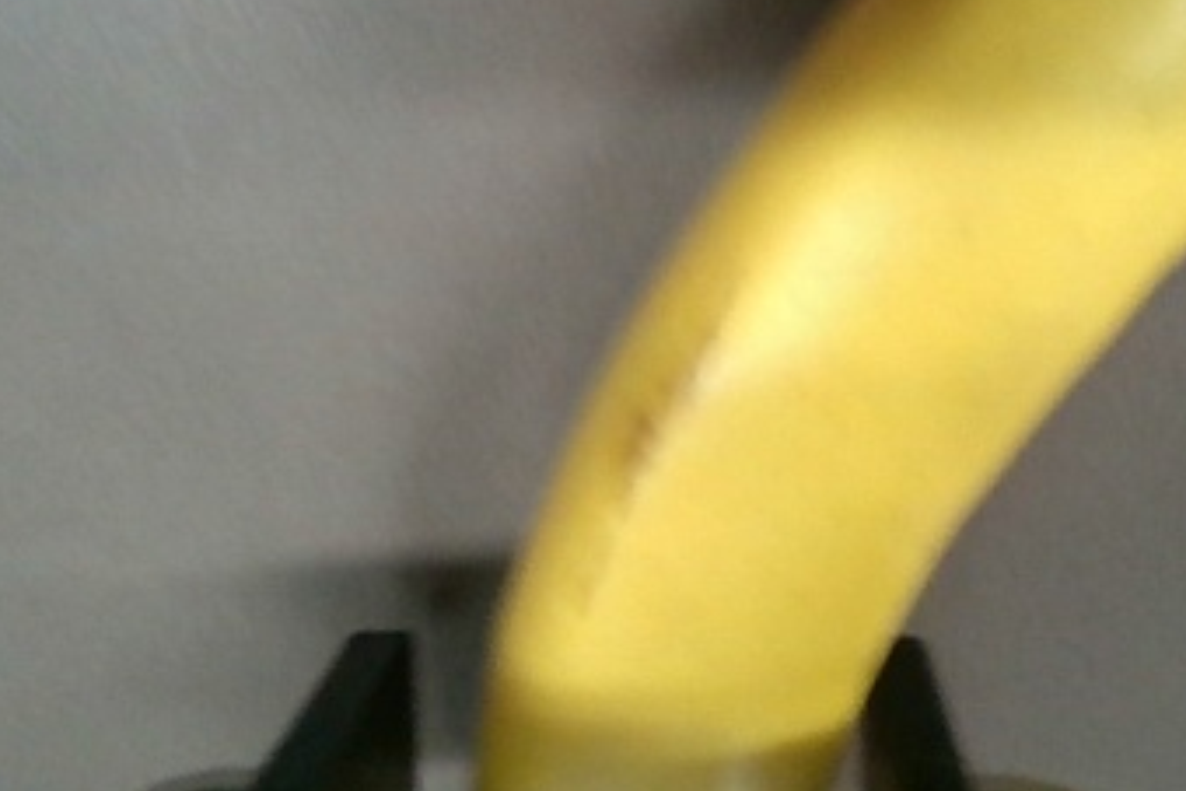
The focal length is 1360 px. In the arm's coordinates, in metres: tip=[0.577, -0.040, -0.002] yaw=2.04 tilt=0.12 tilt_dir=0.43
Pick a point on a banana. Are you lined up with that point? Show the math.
Banana: pixel (988, 229)
Where the gripper would land: (632, 752)
Offset right in the image ~ 0.035 m
Offset up in the image ~ 0.072 m
Image right, in the arm's axes = (cos(yaw), sin(yaw)) = (cos(2.04), sin(2.04)) = (-0.452, 0.892)
Image up, in the arm's axes = (-sin(yaw), cos(yaw)) = (-0.892, -0.452)
Move = offset right * image right + offset up * image up = 0.035 * (-0.452, 0.892) + 0.072 * (-0.892, -0.452) = (-0.080, -0.001) m
New position = tip + move = (0.577, -0.040) + (-0.080, -0.001) = (0.497, -0.041) m
Length of the move = sqrt((-0.080)**2 + (-0.001)**2) = 0.080 m
Lined up (within 0.02 m)? 0.080 >= 0.02, so no
